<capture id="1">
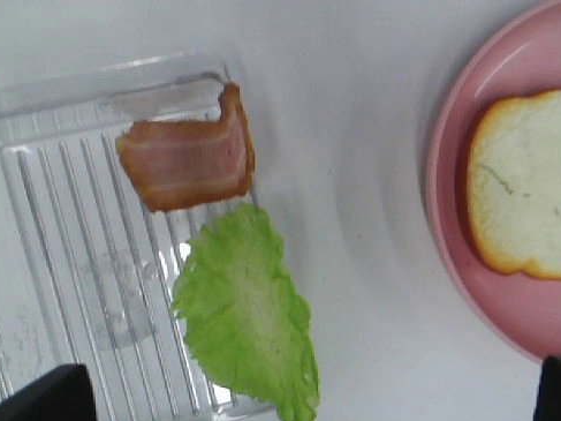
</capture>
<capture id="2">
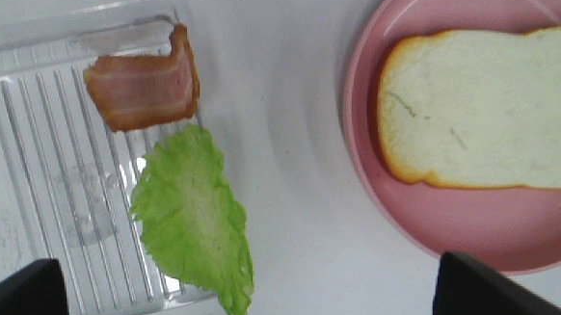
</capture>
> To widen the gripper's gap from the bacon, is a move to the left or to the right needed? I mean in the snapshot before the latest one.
right
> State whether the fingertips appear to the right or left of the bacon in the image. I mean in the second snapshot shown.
right
